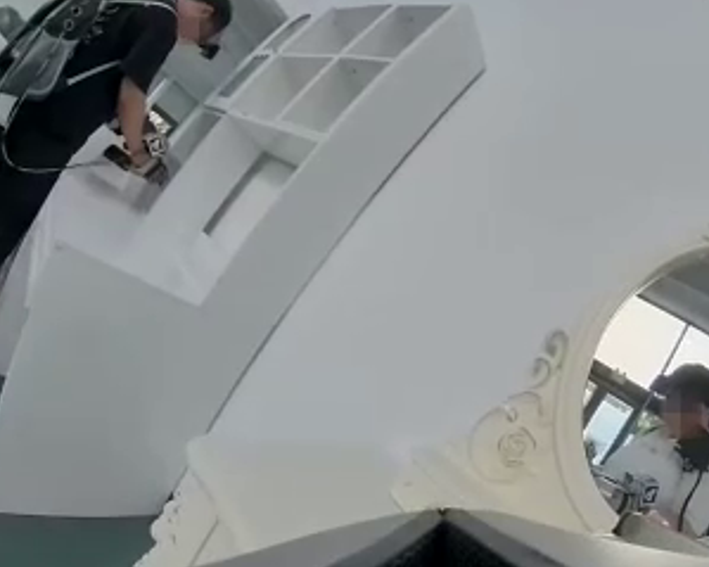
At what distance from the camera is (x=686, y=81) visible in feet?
2.19

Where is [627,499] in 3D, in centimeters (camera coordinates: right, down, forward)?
(44.0, 36.2, 41.6)

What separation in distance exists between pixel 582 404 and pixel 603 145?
0.64 meters

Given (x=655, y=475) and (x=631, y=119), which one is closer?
(x=655, y=475)

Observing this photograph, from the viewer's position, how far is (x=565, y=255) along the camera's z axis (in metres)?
0.66

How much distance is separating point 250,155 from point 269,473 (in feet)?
4.26

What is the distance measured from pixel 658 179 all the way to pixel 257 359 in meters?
1.15

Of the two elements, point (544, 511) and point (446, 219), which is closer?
point (544, 511)

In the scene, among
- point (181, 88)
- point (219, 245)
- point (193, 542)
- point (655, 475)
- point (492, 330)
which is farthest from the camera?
point (181, 88)

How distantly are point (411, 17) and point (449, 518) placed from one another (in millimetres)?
1371

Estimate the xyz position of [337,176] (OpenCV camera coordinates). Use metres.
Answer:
(-0.050, -0.285, 0.971)

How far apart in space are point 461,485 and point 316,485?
26.3 centimetres

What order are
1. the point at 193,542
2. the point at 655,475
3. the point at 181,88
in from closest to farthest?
the point at 193,542
the point at 655,475
the point at 181,88

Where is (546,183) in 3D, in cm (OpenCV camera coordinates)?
(44.5, -25.2, 76.5)

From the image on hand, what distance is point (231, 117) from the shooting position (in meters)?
1.34

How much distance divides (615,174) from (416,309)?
1.876 feet

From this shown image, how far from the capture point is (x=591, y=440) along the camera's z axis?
49.2 centimetres

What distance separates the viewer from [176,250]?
1291mm

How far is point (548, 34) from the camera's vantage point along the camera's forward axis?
1022mm

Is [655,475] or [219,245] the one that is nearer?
[655,475]

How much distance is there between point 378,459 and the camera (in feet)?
2.13

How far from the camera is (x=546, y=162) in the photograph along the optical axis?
0.79 metres

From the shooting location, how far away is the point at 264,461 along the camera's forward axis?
44.2 cm
